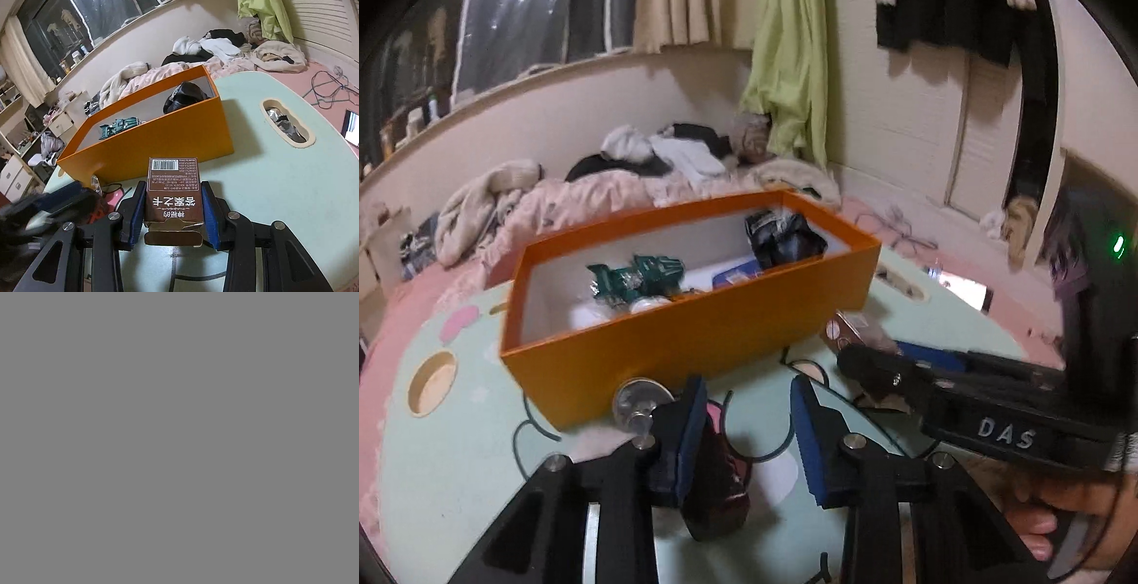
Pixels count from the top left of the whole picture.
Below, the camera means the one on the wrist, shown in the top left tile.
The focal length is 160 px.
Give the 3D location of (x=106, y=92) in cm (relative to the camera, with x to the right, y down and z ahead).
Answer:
(-59.3, -43.9, 114.1)

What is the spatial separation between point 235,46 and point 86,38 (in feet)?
4.588

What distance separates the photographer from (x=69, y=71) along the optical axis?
1.276 meters

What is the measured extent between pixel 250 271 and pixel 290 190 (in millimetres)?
89

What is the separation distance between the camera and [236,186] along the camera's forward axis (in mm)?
130

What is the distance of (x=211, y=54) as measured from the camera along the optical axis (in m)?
0.864

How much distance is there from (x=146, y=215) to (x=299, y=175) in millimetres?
128

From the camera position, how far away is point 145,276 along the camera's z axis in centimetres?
9.5

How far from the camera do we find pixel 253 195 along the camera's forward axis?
0.381ft

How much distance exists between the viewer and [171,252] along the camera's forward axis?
0.107 metres

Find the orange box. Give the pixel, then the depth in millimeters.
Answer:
[152,143], 149 millimeters

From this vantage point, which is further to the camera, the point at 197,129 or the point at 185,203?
the point at 197,129

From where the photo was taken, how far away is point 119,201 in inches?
6.77

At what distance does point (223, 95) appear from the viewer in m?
0.255

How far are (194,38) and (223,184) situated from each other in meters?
1.277

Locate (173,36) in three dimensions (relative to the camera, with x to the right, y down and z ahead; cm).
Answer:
(-4.3, -87.7, 105.2)

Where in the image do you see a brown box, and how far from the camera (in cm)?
(173, 193), 10.3 cm

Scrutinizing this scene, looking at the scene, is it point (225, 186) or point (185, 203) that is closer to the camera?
point (185, 203)
